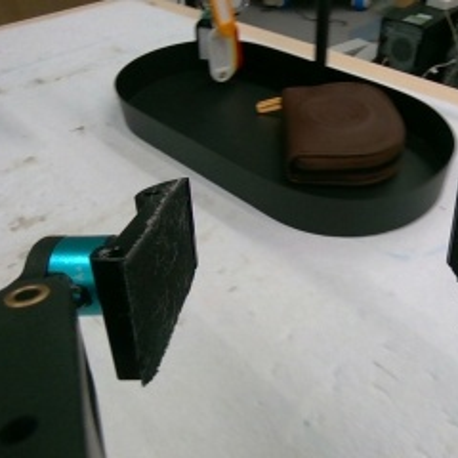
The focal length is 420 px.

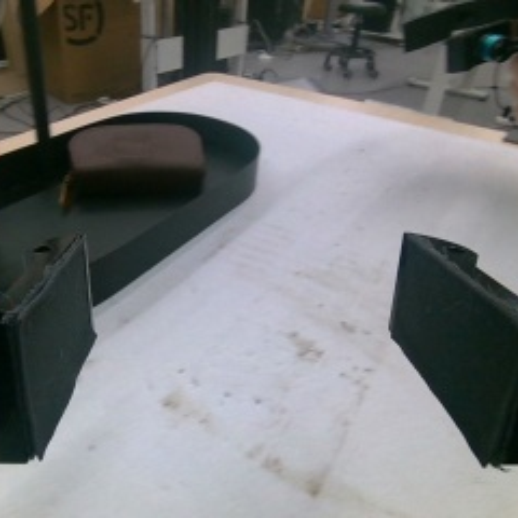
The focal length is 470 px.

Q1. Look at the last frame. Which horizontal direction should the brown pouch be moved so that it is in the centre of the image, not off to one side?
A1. right

